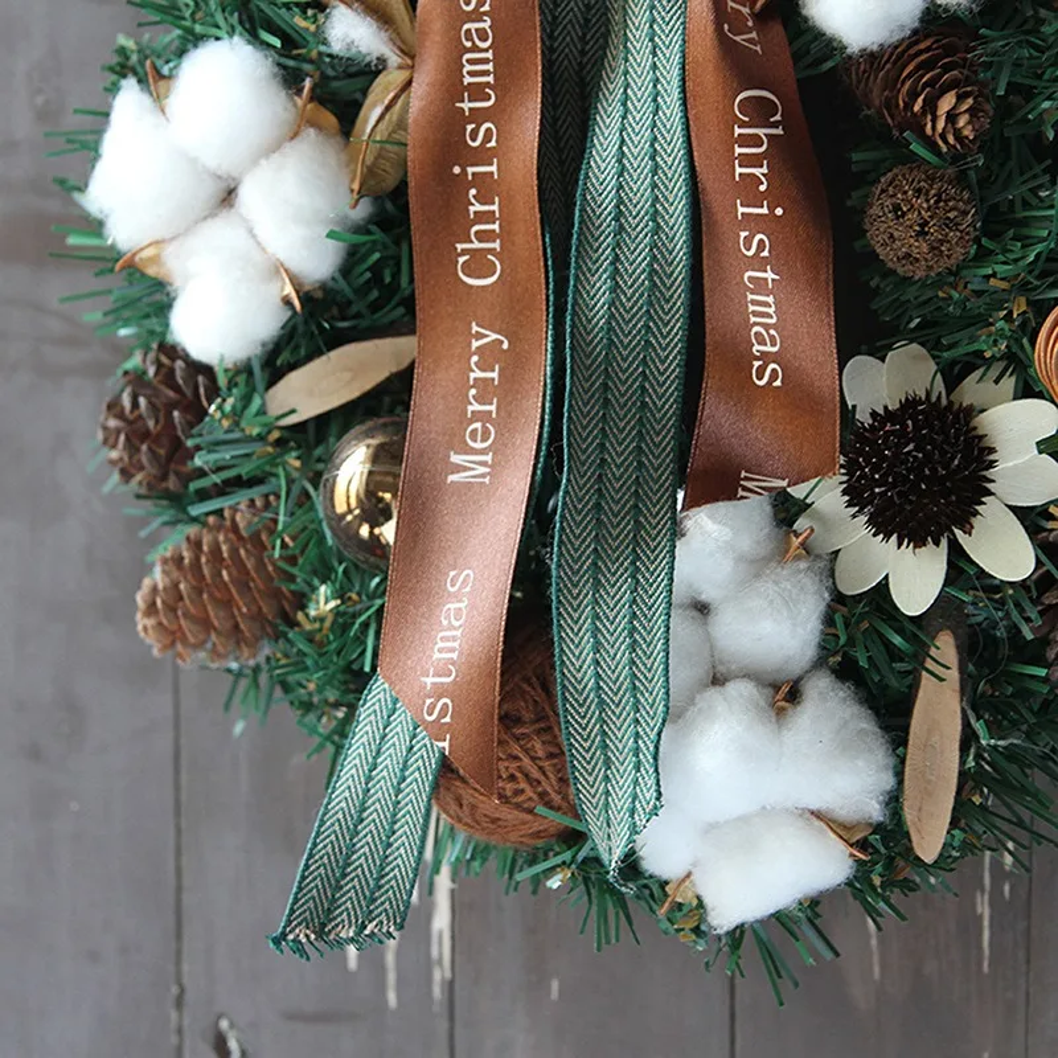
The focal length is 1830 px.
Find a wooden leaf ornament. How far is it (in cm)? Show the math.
Position in the image: (933, 750)
Endpoints: (922, 858), (946, 628)
Apparent size = sqrt((946 - 922)**2 + (858 - 628)**2) = 231 px
True size ~ 6.9 cm
Depth = focal length * true size / apparent size = 1830 * 6.9 / 231 = 54.7 cm
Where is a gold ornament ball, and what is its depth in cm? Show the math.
Position in the image: (365, 489)
Endpoints: (357, 561), (373, 419)
Apparent size = sqrt((373 - 357)**2 + (561 - 419)**2) = 143 px
True size ~ 4.4 cm
Depth = focal length * true size / apparent size = 1830 * 4.4 / 143 = 56.3 cm
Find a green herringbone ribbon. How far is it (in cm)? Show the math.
Position in the image: (366, 833)
Endpoints: (332, 947), (404, 709)
Apparent size = sqrt((404 - 332)**2 + (947 - 709)**2) = 249 px
True size ~ 7.8 cm
Depth = focal length * true size / apparent size = 1830 * 7.8 / 249 = 57.3 cm
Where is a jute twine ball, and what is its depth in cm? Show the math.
Position in the image: (519, 751)
Endpoints: (503, 844), (540, 619)
Apparent size = sqrt((540 - 503)**2 + (844 - 619)**2) = 228 px
True size ~ 6.9 cm
Depth = focal length * true size / apparent size = 1830 * 6.9 / 228 = 55.4 cm
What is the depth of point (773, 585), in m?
0.541
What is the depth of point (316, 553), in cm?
59.6
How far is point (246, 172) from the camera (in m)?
0.563
